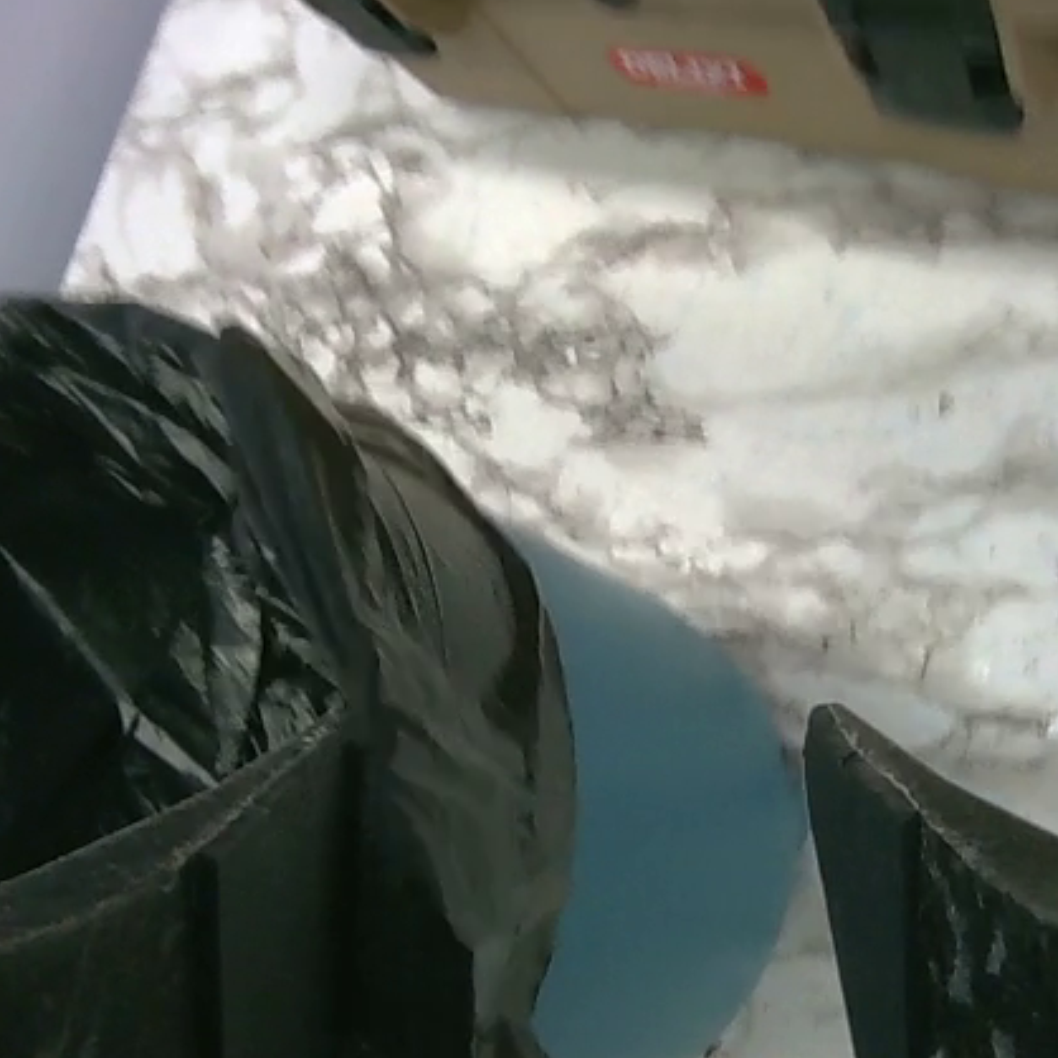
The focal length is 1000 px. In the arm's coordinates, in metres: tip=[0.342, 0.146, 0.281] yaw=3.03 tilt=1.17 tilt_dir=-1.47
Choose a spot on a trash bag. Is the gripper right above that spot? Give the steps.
Trash bag: pixel (132, 588)
Where the gripper would land: (938, 794)
Error right in the picture ≈ -0.151 m
Error up in the picture ≈ 0.046 m
Picture right, in the arm's axes = (cos(yaw), sin(yaw)) = (cos(3.03), sin(3.03)) = (-0.994, 0.111)
Picture up, in the arm's axes = (-sin(yaw), cos(yaw)) = (-0.111, -0.994)
Move = error right · picture right + error up · picture up = -0.151 · (-0.994, 0.111) + 0.046 · (-0.111, -0.994) = (0.145, -0.062) m
New position = tip + move = (0.342, 0.146) + (0.145, -0.062) = (0.487, 0.084) m
Distance to move = √(0.145² + (-0.062)²) = 0.158 m
Lined up (within 0.02 m)? 0.158 ≥ 0.02, so no
